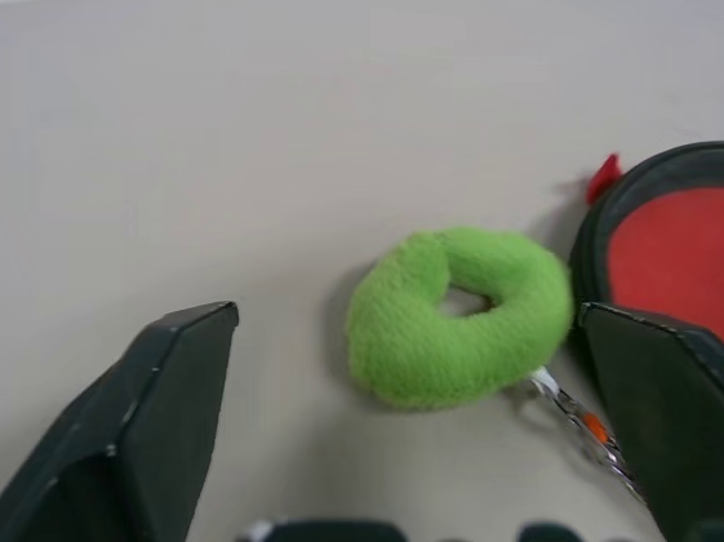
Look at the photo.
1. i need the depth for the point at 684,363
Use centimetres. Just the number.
7.0
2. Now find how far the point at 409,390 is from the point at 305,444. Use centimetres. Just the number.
3.1
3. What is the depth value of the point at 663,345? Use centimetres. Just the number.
7.5
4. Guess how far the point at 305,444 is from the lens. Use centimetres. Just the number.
13.6
